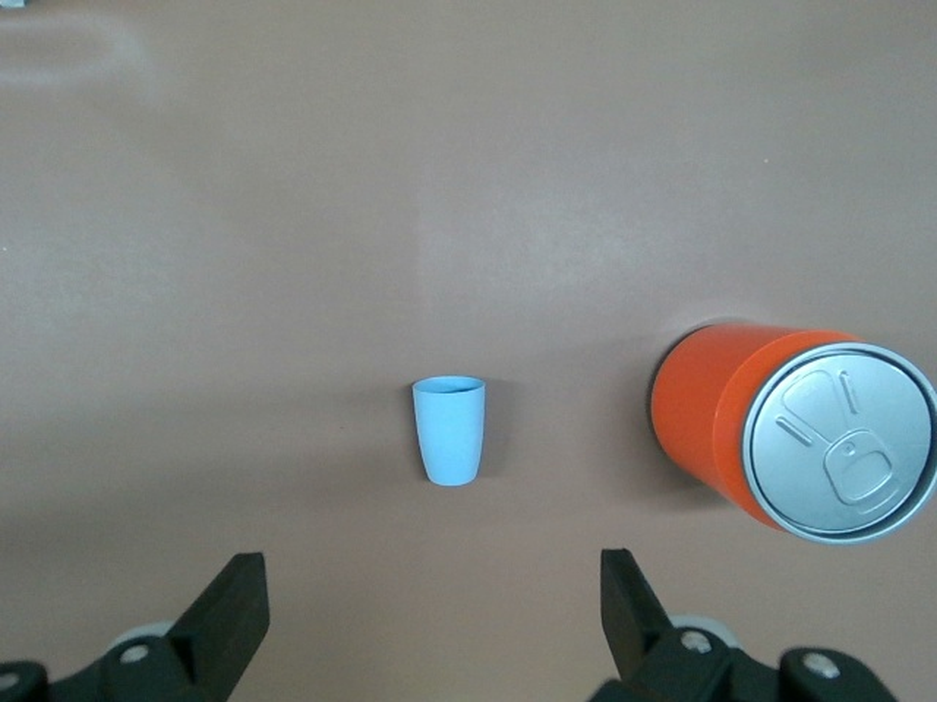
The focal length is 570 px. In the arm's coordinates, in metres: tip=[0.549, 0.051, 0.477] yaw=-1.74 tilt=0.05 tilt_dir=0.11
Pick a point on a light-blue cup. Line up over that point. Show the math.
Light-blue cup: pixel (447, 401)
Where the gripper would land: (464, 375)
Gap right in the image ~ -0.016 m
Gap up in the image ~ -0.021 m
Image right, in the arm's axes = (cos(yaw), sin(yaw)) = (cos(-1.74), sin(-1.74)) = (-0.168, -0.986)
Image up, in the arm's axes = (-sin(yaw), cos(yaw)) = (0.986, -0.168)
Move = gap right * image right + gap up * image up = -0.016 * (-0.168, -0.986) + (-0.021) * (0.986, -0.168) = (-0.018, 0.019) m
Goal = tip + move = (0.549, 0.051) + (-0.018, 0.019) = (0.531, 0.070) m
Length of the move = sqrt((-0.018)**2 + 0.019**2) = 0.026 m
Lined up to begin with (within 0.02 m)? 0.026 >= 0.02, so no
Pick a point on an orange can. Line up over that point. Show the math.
Orange can: pixel (805, 423)
Where the gripper would land: (464, 375)
Gap right in the image ~ 0.278 m
Gap up in the image ~ -0.020 m
Image right, in the arm's axes = (cos(yaw), sin(yaw)) = (cos(-1.74), sin(-1.74)) = (-0.168, -0.986)
Image up, in the arm's axes = (-sin(yaw), cos(yaw)) = (0.986, -0.168)
Move = gap right * image right + gap up * image up = 0.278 * (-0.168, -0.986) + (-0.020) * (0.986, -0.168) = (-0.066, -0.271) m
Goal = tip + move = (0.549, 0.051) + (-0.066, -0.271) = (0.483, -0.220) m
Length of the move = sqrt((-0.066)**2 + (-0.271)**2) = 0.279 m
Lined up to begin with (within 0.02 m)? 0.279 >= 0.02, so no
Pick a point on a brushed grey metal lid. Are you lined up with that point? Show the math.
Brushed grey metal lid: pixel (838, 445)
Where the gripper would land: (464, 375)
Gap right in the image ~ 0.305 m
Gap up in the image ~ -0.038 m
Image right, in the arm's axes = (cos(yaw), sin(yaw)) = (cos(-1.74), sin(-1.74)) = (-0.168, -0.986)
Image up, in the arm's axes = (-sin(yaw), cos(yaw)) = (0.986, -0.168)
Move = gap right * image right + gap up * image up = 0.305 * (-0.168, -0.986) + (-0.038) * (0.986, -0.168) = (-0.089, -0.294) m
Goal = tip + move = (0.549, 0.051) + (-0.089, -0.294) = (0.460, -0.243) m
Length of the move = sqrt((-0.089)**2 + (-0.294)**2) = 0.307 m
Lined up (within 0.02 m)? 0.307 >= 0.02, so no
